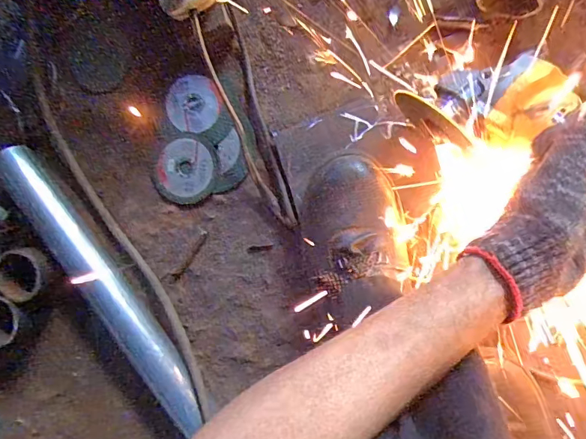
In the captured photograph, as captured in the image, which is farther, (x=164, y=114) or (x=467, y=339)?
(x=164, y=114)

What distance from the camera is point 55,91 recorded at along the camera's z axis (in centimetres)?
53.3

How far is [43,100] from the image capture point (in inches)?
20.94

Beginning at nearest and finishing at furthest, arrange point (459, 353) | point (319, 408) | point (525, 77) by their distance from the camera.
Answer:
point (319, 408), point (459, 353), point (525, 77)

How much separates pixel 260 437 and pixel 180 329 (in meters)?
0.34

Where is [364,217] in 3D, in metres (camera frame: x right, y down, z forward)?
(0.068, -0.002, 0.413)

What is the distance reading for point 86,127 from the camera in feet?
1.76

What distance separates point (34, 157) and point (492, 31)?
1.785 ft

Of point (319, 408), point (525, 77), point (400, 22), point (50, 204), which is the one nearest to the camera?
point (319, 408)

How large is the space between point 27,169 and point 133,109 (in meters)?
0.15

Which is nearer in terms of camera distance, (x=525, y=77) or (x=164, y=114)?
(x=525, y=77)

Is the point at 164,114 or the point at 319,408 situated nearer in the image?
the point at 319,408

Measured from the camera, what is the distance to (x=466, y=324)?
0.813ft

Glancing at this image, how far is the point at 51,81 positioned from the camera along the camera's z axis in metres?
0.53

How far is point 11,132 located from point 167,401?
0.37m

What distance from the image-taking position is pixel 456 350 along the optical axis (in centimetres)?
24.6

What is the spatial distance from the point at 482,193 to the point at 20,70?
0.55m

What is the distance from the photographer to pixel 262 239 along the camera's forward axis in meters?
0.50

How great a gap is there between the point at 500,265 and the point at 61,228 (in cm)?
48.2

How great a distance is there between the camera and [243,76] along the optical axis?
0.51 meters

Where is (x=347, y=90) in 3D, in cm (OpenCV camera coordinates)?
(6.0, -14.4, 48.2)

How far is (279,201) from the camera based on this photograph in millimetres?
489

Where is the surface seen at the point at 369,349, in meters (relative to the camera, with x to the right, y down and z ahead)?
(0.041, 0.070, 0.232)
